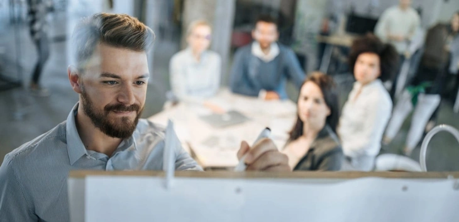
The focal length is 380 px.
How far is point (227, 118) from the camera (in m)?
2.20
